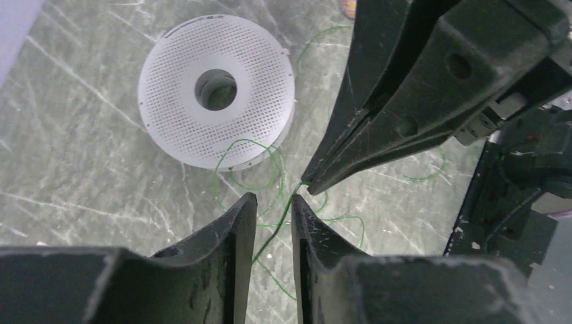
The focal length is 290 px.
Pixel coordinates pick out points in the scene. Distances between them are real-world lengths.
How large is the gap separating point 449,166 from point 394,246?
5.50 inches

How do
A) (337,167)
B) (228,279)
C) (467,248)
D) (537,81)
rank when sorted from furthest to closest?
(467,248), (337,167), (537,81), (228,279)

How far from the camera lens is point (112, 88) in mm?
440

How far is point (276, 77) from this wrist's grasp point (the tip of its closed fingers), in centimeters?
24.9

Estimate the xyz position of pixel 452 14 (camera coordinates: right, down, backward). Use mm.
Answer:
(41, -36, -70)

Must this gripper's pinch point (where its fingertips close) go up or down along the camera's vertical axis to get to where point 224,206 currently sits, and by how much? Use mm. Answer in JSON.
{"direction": "down", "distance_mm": 45}

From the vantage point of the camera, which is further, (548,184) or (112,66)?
(112,66)

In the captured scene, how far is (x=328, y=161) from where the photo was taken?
0.147 metres

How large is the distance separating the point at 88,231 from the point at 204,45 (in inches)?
12.41

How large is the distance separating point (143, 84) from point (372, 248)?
1.241 ft

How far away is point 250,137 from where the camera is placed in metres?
0.360

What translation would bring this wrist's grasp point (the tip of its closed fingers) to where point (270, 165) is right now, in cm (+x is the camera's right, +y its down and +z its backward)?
(-1.5, -1.5, -27.5)

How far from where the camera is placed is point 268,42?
1.212 ft

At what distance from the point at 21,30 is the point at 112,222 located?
1.078ft

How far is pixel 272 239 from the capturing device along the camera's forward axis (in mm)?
415

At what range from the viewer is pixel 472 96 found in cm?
7.7

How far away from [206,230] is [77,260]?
62mm

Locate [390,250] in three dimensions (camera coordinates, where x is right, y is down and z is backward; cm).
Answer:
(14.9, 12.1, -40.9)

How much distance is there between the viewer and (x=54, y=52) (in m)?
0.447

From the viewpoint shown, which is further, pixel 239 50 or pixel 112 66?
pixel 112 66

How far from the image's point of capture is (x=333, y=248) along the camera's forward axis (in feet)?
0.263

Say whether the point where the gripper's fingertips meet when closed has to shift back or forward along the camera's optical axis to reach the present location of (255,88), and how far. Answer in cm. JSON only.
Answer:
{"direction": "forward", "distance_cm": 21.6}

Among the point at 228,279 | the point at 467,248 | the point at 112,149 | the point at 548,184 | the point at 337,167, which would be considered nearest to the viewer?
the point at 228,279

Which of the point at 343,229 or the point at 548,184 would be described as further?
the point at 343,229

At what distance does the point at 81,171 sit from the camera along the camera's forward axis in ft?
1.412

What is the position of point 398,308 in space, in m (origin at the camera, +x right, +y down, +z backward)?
(0.012, 0.015, -0.031)

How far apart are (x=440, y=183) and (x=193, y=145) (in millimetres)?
345
